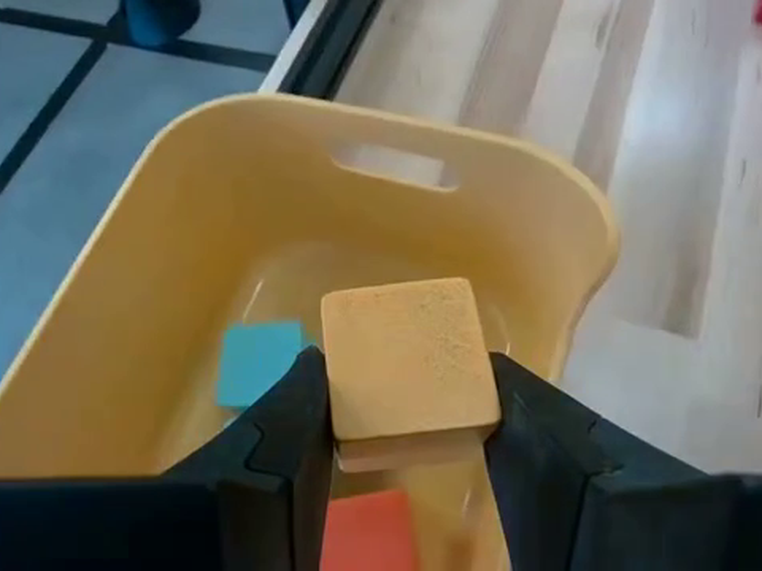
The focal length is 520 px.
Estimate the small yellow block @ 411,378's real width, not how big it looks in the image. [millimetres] Around 28 millimetres.
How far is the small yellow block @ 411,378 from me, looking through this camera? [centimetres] Around 8.9 centimetres.
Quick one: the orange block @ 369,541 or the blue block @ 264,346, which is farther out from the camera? The blue block.
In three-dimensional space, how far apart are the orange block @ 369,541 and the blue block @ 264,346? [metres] Around 0.070 metres.
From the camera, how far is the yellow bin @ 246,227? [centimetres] Around 20.3 centimetres.
